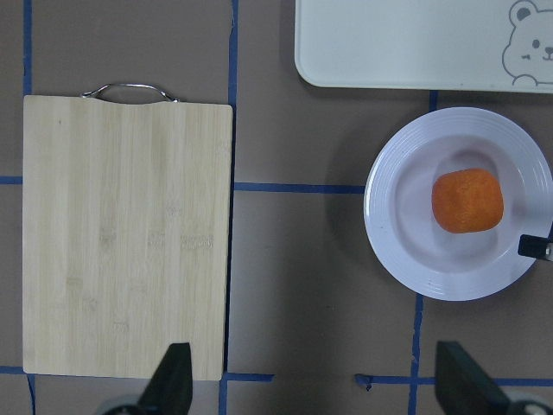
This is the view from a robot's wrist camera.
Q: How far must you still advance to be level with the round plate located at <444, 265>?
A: Something like 313 millimetres.
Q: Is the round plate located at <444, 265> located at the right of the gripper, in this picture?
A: yes
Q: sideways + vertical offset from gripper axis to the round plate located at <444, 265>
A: The gripper should go 185 millimetres right and 44 millimetres down.
